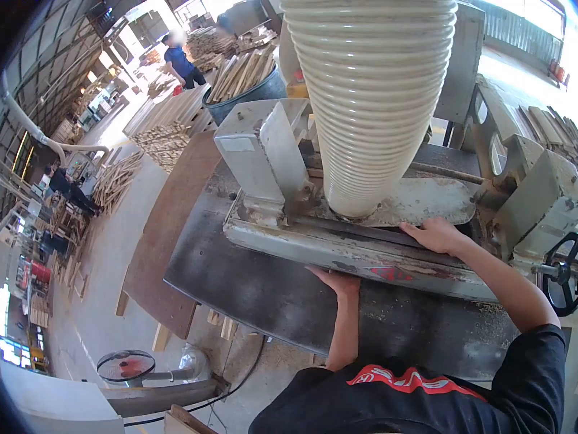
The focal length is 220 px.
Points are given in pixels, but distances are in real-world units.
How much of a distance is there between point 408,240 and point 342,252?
147 mm

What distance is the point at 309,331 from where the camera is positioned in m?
0.567

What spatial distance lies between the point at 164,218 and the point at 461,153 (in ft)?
4.866

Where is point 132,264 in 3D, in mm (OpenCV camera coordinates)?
(-929, 262, 1050)

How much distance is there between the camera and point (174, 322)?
0.819m

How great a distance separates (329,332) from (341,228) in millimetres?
304

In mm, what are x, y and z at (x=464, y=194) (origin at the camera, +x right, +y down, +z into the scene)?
(431, -63, 421)

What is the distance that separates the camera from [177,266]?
822mm

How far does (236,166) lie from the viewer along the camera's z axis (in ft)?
1.384

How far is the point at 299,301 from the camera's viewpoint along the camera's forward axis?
0.621 meters

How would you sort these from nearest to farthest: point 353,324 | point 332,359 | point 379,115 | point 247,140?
point 379,115
point 247,140
point 332,359
point 353,324

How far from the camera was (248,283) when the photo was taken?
700 mm

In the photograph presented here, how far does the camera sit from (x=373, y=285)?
0.593m

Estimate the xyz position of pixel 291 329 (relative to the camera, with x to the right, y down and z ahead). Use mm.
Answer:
(2, 321, 583)

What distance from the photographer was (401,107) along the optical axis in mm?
136

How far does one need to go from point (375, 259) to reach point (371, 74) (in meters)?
0.398

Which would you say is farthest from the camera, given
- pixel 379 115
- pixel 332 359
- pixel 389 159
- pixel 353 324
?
pixel 353 324

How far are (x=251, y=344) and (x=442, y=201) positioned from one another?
1.453 metres

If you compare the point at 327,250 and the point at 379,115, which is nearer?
the point at 379,115

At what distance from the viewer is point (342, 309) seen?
1.642 ft

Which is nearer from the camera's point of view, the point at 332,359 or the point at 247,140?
the point at 247,140

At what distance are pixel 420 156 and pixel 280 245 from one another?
24.64 inches
